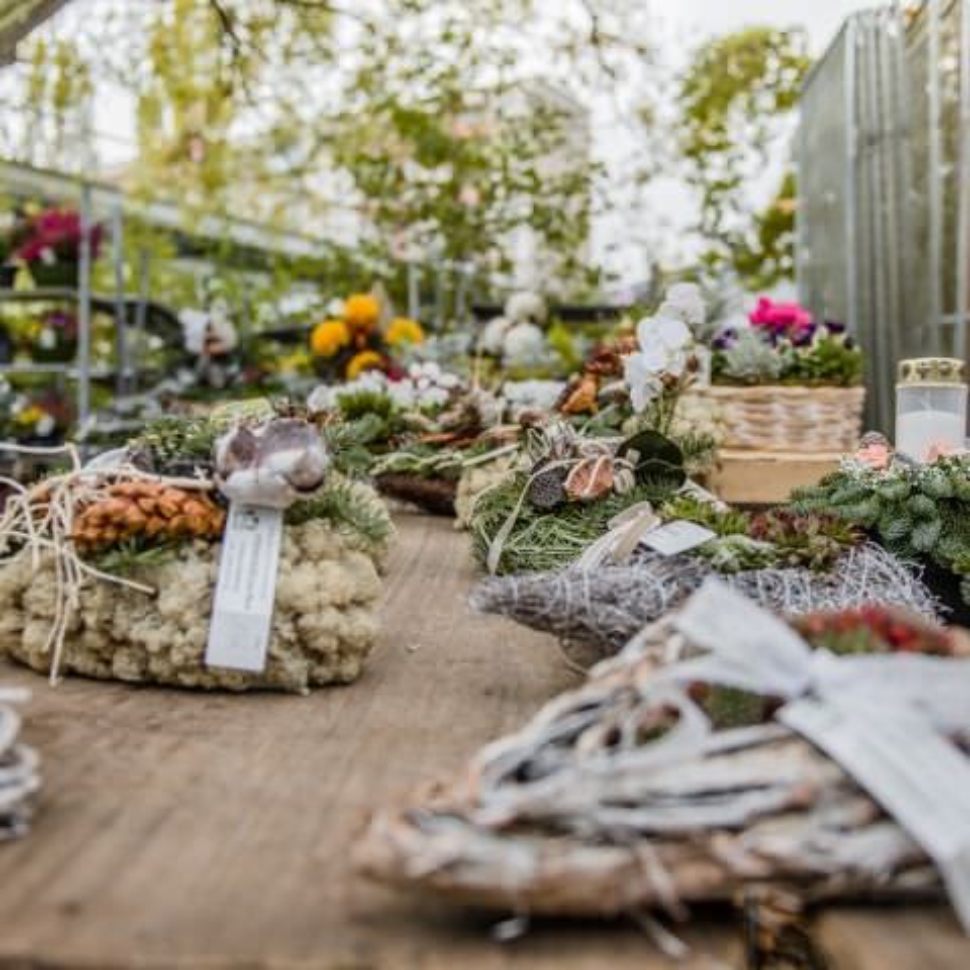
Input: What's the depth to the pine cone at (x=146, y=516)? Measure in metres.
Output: 1.391 m
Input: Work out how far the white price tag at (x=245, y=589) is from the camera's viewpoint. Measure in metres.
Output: 1.371 m
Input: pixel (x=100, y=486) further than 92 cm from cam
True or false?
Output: True
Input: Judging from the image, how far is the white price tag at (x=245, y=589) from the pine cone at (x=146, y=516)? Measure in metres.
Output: 0.087 m
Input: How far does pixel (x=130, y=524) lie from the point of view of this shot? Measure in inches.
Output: 54.6 in
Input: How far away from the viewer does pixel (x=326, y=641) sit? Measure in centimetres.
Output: 139.0 cm
